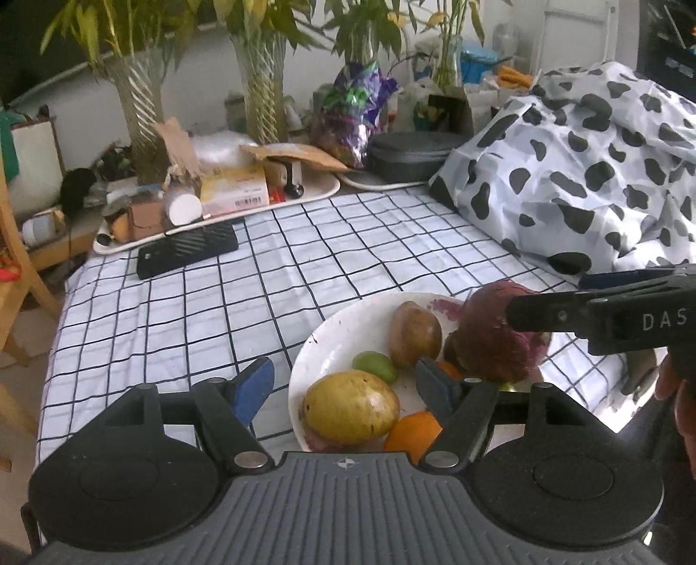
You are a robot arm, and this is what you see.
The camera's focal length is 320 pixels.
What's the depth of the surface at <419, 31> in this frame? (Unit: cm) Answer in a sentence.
Looking through the camera, the surface at <419, 31> is about 92 centimeters away.

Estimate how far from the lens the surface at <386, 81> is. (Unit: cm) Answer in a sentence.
The surface at <386, 81> appears at a camera distance of 51 centimeters.

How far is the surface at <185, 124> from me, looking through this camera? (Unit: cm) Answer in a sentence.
The z-distance from the camera to the surface at <185, 124> is 86 centimeters.

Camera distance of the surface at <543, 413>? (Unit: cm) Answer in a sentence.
The surface at <543, 413> sits 7 centimeters from the camera.

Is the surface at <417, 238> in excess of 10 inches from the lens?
yes

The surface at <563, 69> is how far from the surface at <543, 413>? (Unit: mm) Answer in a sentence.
The direct distance between the surface at <543, 413> and the surface at <563, 69> works out to 920 millimeters.

